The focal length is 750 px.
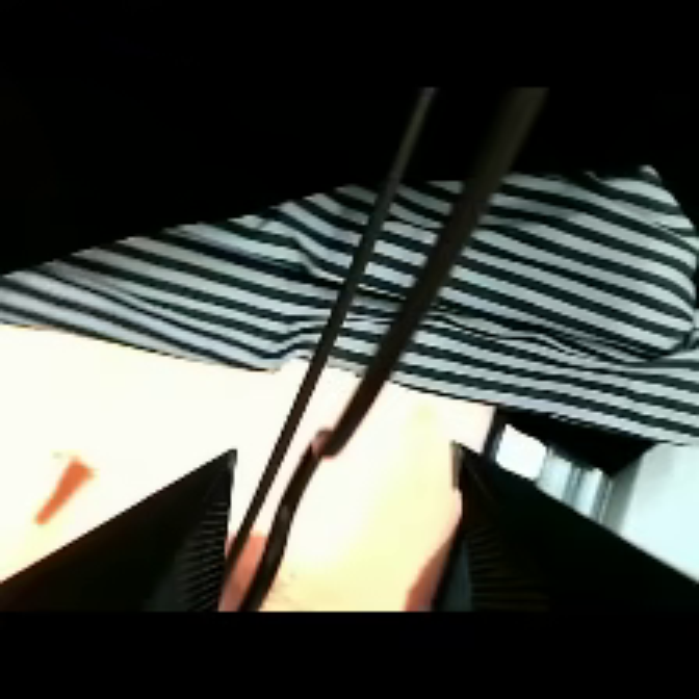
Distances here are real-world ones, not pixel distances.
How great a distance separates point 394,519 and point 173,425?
0.093 metres

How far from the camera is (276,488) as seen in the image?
28.3 centimetres

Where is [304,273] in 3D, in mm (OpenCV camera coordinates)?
(-7, -29, 247)

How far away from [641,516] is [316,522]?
0.157 m

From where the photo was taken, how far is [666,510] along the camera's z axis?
1.126 ft

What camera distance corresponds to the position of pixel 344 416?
286mm

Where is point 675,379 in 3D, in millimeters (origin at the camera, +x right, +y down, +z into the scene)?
(125, 7, 269)

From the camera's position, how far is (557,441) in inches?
12.98

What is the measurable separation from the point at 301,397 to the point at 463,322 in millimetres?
67

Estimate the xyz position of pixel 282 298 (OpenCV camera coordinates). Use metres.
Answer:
(-0.015, -0.021, 0.248)

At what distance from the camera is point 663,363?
0.875ft

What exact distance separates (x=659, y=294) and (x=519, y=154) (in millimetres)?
71

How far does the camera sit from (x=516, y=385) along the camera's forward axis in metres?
0.261

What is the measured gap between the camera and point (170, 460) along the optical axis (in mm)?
273

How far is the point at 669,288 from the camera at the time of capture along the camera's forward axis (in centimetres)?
26.3

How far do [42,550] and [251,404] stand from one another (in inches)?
3.49

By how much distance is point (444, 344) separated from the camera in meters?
0.257

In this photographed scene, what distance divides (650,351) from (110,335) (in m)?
0.185
